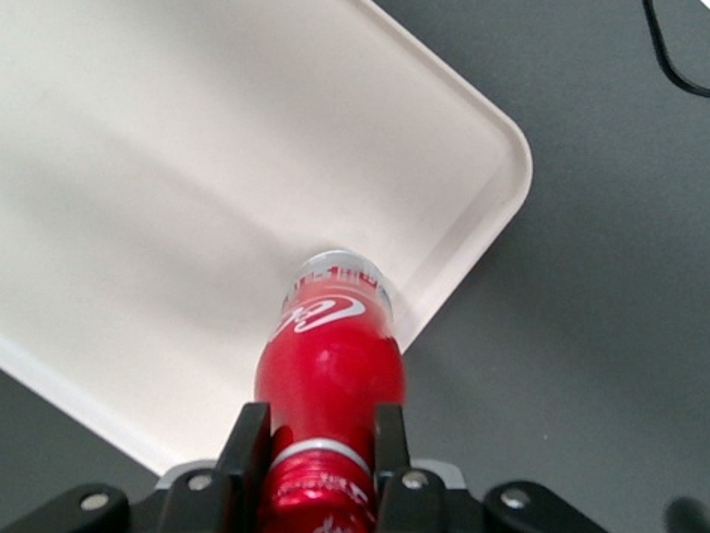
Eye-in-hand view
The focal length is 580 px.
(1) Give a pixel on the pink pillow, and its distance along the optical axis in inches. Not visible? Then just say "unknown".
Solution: unknown
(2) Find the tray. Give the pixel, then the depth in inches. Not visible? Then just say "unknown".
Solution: 90,146, 11.2 in
